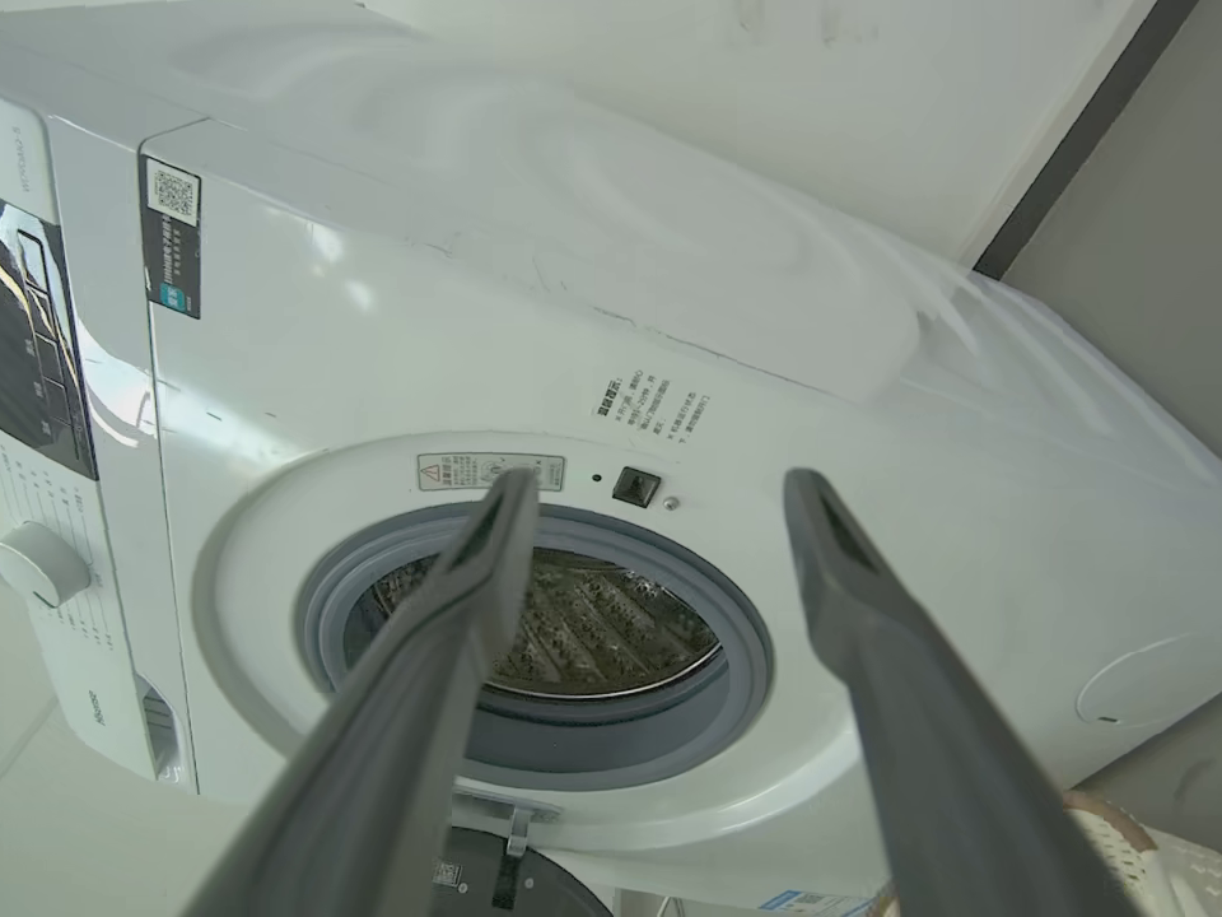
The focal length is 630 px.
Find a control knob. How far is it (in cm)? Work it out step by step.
Position in the image: (41, 564)
Endpoints: (7, 532), (73, 597)
Span in pixels = √((73 − 7)² + (597 − 532)²) = 93 px
Physical span ≈ 5.5 cm
Distance from the camera = focal length × physical span ÷ span in pixels = 630 × 5.5 ÷ 93 = 37.3 cm
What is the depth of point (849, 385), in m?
0.312
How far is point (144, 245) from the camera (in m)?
0.262
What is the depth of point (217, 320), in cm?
28.1
